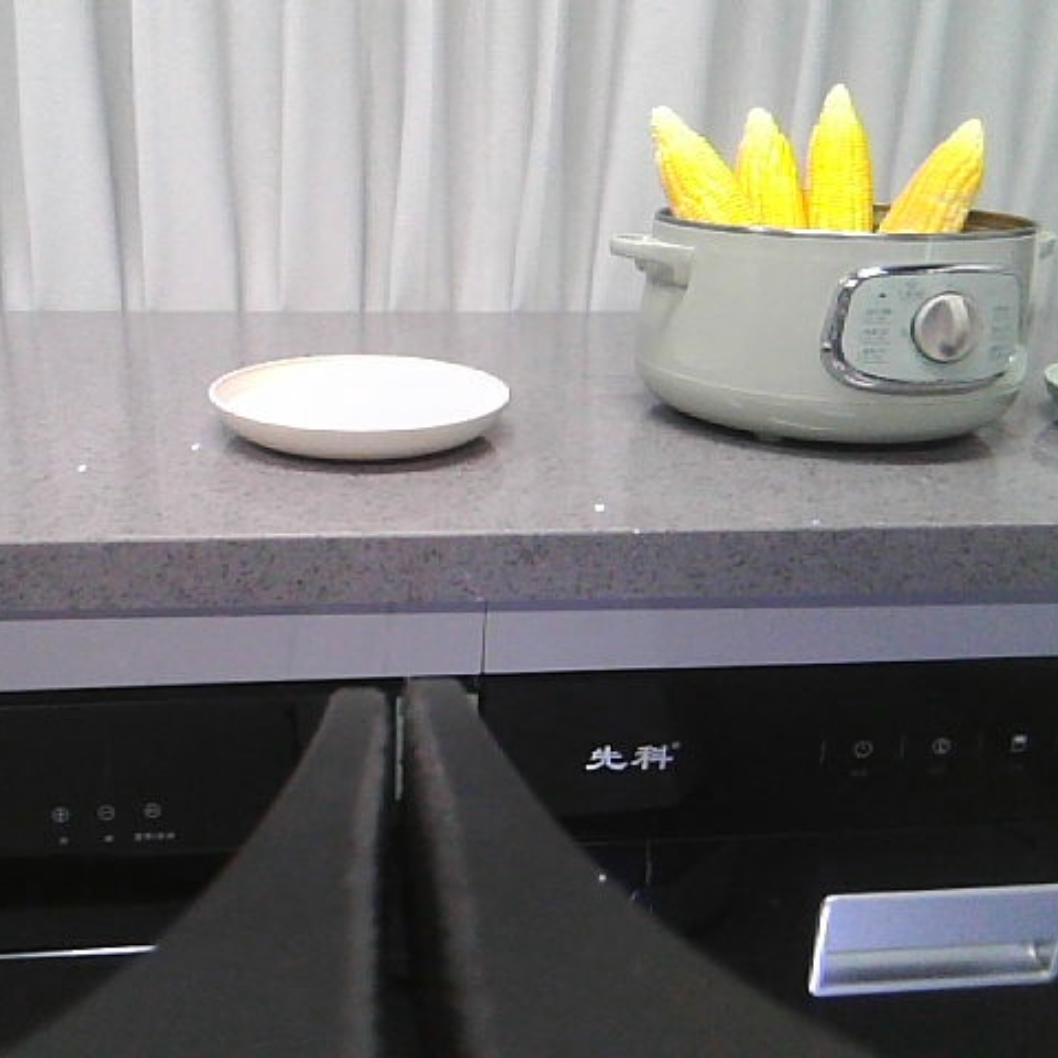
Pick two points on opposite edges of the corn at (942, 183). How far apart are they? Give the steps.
True size ≈ 4.4 cm
Edge pixels: (918, 167), (970, 203)
Apparent size = √((970 - 918)² + (203 - 167)²) = 63 px
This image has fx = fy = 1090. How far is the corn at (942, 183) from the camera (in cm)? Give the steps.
Depth = focal length · true size / apparent size = 1090 · 4.4 / 63 = 76.1 cm
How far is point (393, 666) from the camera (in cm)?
59.1
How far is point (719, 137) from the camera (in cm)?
113.9
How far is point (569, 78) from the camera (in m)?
1.103
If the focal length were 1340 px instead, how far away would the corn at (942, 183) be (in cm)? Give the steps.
Depth = focal length · true size / apparent size = 1340 · 4.4 / 63 = 93.6 cm
